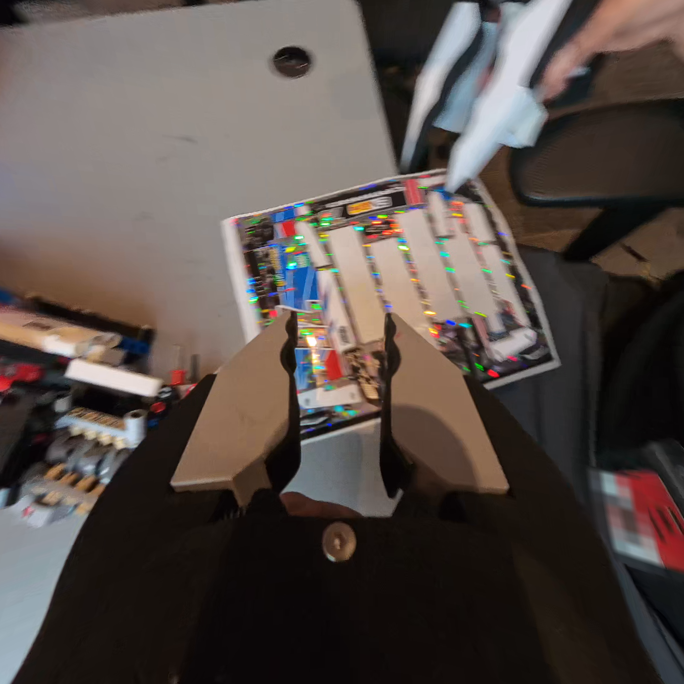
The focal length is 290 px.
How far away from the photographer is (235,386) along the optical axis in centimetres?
8.8

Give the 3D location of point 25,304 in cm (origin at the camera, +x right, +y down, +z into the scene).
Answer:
(-18.7, -2.2, 17.0)

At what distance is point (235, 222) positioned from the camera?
20.2cm

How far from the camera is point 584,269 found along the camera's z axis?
0.961 ft

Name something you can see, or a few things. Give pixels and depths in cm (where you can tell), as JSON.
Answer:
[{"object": "partly built lego model", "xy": [102, 421], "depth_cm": 13.8}, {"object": "holographic sticker sheet", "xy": [407, 266], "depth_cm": 19.4}, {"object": "red booklet", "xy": [647, 518]}, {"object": "mesh chair", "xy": [610, 159]}, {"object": "white table", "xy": [148, 148], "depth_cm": 21.6}]

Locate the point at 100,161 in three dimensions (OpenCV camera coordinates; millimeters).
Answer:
(-180, -134, 214)

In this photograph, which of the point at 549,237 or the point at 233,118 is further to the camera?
the point at 549,237

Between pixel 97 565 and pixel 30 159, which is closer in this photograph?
pixel 97 565

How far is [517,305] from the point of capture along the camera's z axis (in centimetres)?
19.3

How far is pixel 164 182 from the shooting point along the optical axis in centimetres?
21.0

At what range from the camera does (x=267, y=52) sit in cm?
23.7

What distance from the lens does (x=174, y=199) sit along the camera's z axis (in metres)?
0.207

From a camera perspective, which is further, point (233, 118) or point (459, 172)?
point (233, 118)

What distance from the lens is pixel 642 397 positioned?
0.218 meters

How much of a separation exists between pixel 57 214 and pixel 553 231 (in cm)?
123.8

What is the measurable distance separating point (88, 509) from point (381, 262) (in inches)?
7.92

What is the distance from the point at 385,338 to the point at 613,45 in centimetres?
25.8

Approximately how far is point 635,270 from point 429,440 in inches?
51.14
